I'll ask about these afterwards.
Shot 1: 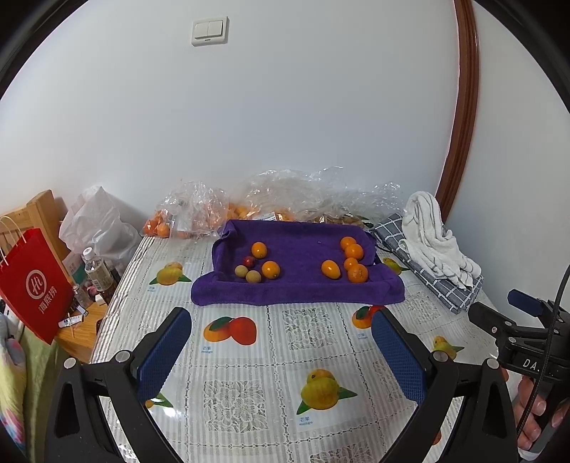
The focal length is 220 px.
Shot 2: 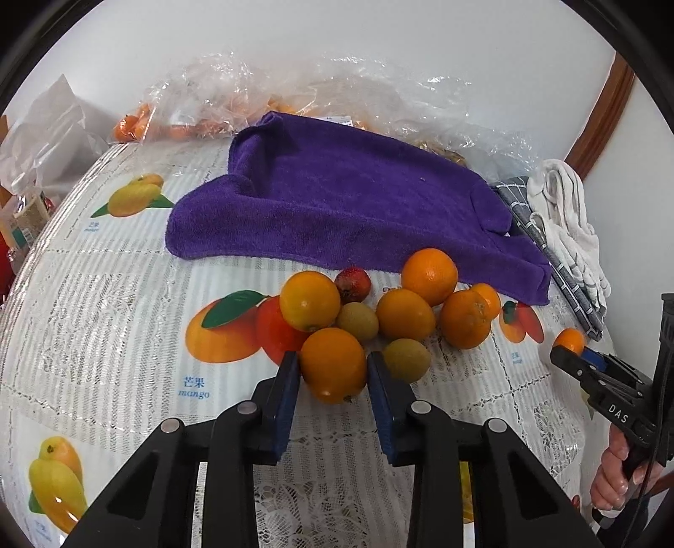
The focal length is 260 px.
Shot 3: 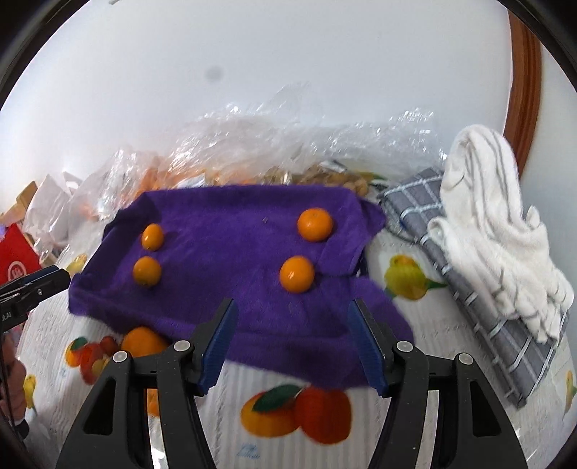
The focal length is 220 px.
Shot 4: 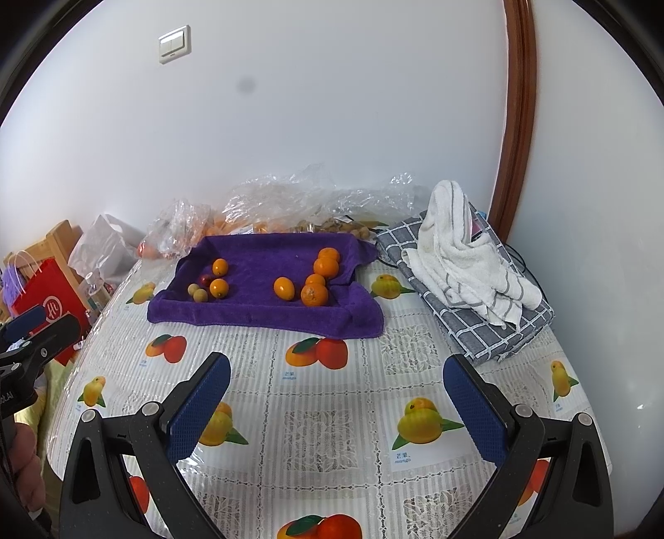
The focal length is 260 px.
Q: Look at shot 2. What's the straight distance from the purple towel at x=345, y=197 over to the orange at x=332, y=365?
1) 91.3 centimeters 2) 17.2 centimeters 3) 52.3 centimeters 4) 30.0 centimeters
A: 2
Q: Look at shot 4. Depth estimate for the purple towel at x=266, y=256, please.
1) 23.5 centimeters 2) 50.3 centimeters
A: 2
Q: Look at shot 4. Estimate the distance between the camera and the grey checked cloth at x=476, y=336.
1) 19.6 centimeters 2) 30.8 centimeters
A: 2
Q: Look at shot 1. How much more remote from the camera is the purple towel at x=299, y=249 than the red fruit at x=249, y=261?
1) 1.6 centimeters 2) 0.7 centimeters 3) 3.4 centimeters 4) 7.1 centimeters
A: 4
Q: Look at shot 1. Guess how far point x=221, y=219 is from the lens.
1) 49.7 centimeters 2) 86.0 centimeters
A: 1
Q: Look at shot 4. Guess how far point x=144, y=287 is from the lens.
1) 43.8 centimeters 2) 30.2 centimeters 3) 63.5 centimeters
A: 1
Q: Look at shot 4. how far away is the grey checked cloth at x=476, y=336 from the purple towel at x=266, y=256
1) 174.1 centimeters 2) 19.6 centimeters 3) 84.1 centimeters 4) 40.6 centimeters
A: 4
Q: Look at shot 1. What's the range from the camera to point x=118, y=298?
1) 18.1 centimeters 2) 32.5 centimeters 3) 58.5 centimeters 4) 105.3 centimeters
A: 2
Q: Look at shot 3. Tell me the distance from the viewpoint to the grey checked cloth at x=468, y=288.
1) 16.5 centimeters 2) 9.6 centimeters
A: 1
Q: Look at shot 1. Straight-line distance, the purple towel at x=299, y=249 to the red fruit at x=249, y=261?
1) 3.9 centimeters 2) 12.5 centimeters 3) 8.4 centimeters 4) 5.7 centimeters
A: 2
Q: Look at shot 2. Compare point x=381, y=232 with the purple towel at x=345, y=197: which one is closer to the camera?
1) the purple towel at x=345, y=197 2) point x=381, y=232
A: 2
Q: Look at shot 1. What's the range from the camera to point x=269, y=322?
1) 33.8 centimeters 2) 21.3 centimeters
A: 1
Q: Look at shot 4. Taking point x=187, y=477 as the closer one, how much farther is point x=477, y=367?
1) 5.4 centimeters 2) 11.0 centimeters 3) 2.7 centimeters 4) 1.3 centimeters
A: 2
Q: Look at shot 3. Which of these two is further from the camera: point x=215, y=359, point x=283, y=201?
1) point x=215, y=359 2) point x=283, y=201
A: 2
